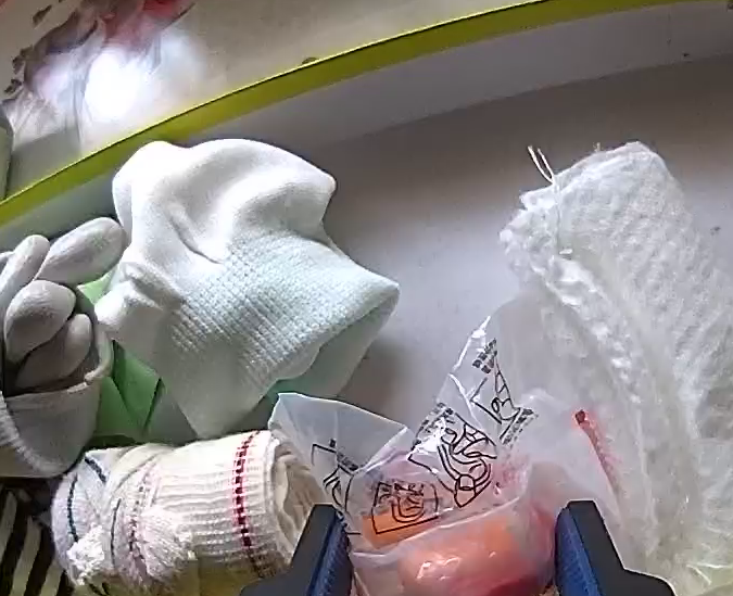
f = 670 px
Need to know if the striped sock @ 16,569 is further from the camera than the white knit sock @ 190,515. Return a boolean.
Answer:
True
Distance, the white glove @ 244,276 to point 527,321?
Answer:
0.067 m
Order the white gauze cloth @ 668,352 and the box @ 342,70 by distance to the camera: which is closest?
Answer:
The white gauze cloth
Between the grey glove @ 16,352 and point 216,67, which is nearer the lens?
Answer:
The grey glove @ 16,352
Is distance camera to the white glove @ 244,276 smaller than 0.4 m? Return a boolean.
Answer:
True
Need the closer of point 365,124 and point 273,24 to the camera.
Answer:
Point 365,124
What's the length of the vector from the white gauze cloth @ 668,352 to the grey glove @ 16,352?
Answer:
0.162 m
